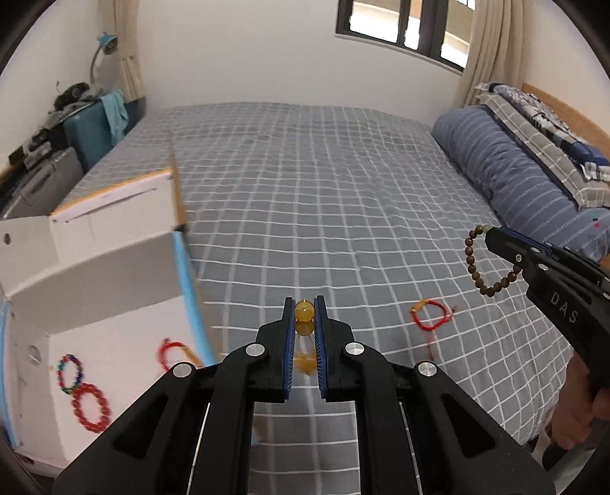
the open white box located at column 114, row 266 depth value (m): 0.217
distance the open white box located at column 114, row 266 to pixel column 318, row 117 (m): 0.945
true distance the grey checked bed located at column 305, row 198 to pixel column 224, row 340 (m): 0.360
pixel column 327, row 379 distance from pixel column 132, row 297 (m): 0.319
the grey checked bed located at column 305, row 198 or pixel column 132, row 297 nearer camera: pixel column 132, row 297
depth to pixel column 344, row 376 (m): 0.067
pixel column 485, row 309 or pixel column 440, row 144 nearer camera: pixel column 485, row 309
shallower of pixel column 318, row 117 and pixel column 327, row 379: pixel column 327, row 379
